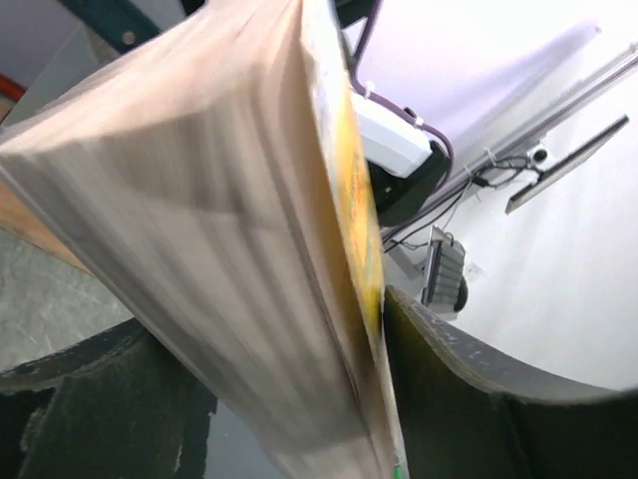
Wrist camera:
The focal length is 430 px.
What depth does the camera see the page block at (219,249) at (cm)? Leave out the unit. 8.5
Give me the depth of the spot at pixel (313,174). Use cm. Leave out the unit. 8.3
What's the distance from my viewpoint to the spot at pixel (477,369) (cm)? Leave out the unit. 7.7
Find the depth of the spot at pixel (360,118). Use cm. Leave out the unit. 41.7
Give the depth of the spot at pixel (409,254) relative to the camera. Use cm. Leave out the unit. 101.1
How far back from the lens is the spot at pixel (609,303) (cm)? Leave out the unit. 104.6
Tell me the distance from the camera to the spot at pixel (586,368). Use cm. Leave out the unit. 110.2
